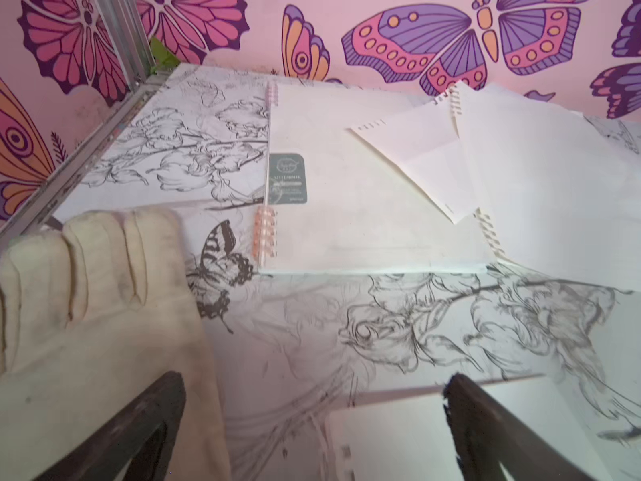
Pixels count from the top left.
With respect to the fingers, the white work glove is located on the left.
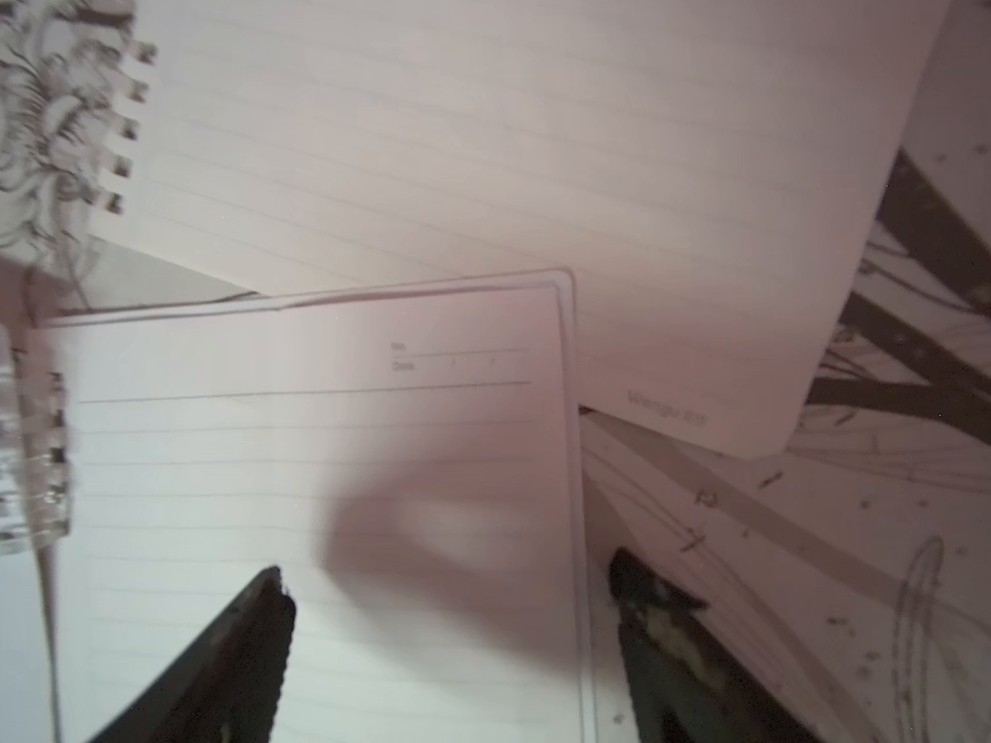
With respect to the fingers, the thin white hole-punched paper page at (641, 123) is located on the right.
